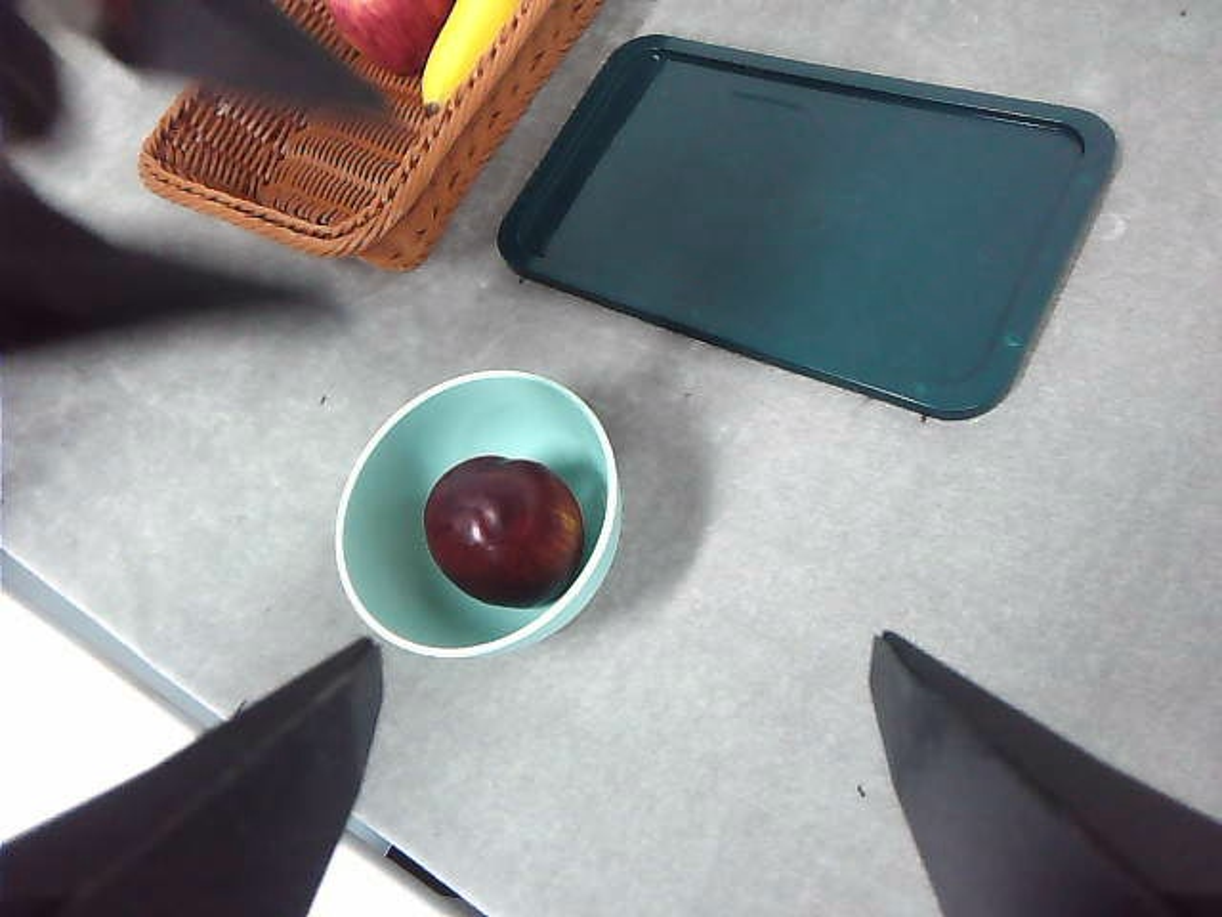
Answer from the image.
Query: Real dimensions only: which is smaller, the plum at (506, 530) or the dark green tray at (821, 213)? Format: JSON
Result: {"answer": "plum"}
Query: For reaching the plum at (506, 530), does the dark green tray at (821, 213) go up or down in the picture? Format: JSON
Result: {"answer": "down"}
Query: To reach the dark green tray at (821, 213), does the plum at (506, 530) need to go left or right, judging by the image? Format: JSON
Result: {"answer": "right"}
